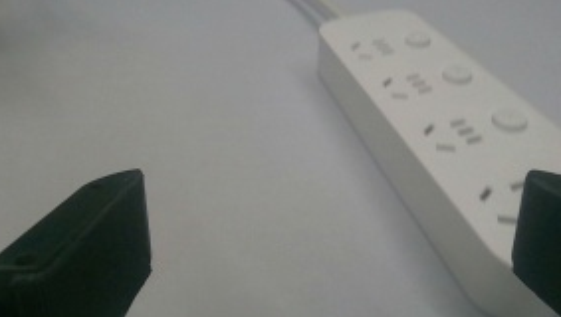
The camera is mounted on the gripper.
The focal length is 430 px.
(1) Depth reading at the strip at (448, 133)?
Solution: 18.6 cm
(2) So how far away from us is the spot at pixel (403, 216) in this picture?
Solution: 19.5 cm
(3) depth from camera for the spot at pixel (157, 163)
Solution: 23.1 cm
(4) Which is further into the scene, the spot at pixel (139, 236) or the spot at pixel (401, 56)?
Solution: The spot at pixel (401, 56)
(5) camera to the spot at pixel (512, 123) distance pls
Solution: 18.6 cm
(6) camera distance: the spot at pixel (189, 111) less than the spot at pixel (538, 10)?
Solution: Yes
(7) How much distance lies between the spot at pixel (157, 163) and the strip at (448, 133), point to point?
Solution: 14.6 cm
